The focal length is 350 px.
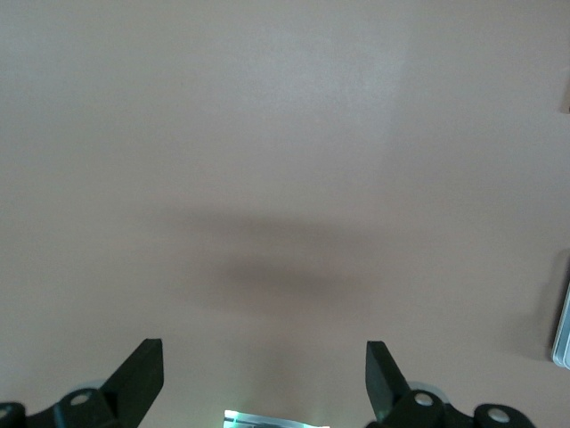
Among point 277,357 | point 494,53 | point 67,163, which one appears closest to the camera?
point 494,53

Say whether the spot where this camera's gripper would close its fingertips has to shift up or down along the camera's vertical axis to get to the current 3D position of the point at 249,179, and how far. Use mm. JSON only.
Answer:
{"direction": "up", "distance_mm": 122}

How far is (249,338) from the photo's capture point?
0.605 m

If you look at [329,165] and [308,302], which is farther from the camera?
[308,302]

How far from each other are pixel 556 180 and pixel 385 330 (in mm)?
355

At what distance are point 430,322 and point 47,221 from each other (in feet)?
2.179

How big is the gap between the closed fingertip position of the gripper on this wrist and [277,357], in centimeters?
48.4

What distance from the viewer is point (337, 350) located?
1.981ft

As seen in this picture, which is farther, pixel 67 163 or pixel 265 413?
pixel 265 413

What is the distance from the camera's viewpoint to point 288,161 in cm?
52.9

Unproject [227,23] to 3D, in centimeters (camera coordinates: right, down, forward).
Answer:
(-8.5, -27.5, 48.6)

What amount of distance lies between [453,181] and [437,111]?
10.8 cm

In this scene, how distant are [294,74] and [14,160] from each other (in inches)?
18.17

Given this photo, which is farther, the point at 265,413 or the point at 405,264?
the point at 265,413

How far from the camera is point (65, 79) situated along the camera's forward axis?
1.682 ft

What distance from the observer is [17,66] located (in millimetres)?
511

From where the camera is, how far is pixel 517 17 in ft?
1.546

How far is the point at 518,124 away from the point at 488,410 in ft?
1.743

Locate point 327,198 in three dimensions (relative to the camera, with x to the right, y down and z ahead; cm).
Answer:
(6.2, -3.0, 54.1)

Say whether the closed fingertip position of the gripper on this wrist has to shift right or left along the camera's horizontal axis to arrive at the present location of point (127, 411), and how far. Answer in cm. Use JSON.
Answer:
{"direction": "left", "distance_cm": 4.6}

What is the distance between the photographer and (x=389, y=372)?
12.1 cm

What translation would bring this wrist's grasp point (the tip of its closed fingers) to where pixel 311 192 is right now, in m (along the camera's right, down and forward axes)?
(0.047, -0.102, 0.375)

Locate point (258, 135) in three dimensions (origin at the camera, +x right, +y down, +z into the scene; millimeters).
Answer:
(-44, -125, 522)

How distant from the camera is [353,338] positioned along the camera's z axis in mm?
597

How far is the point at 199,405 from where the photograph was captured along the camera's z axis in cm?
64.3

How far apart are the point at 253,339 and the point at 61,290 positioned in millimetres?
345

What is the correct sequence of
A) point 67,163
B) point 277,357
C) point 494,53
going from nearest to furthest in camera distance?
1. point 494,53
2. point 67,163
3. point 277,357
